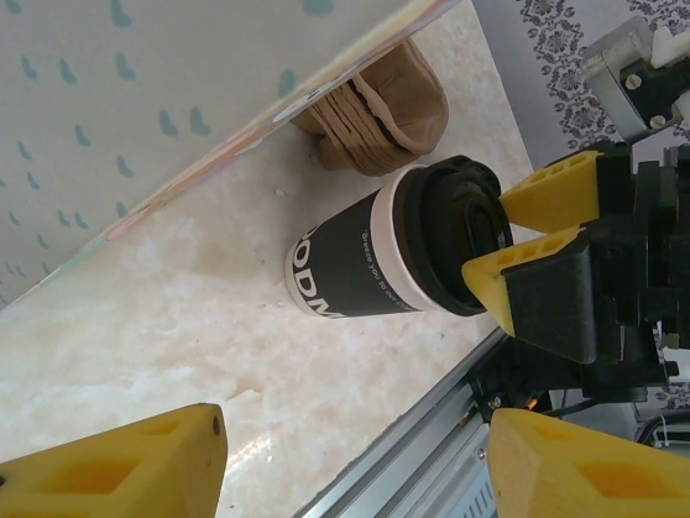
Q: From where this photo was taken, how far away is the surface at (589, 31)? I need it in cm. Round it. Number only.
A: 68
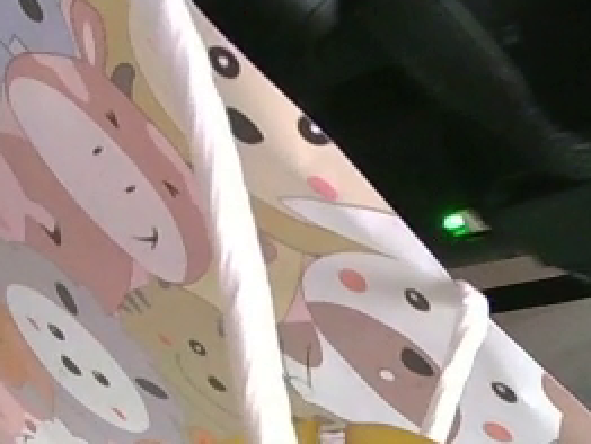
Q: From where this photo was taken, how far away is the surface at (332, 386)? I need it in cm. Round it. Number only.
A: 17
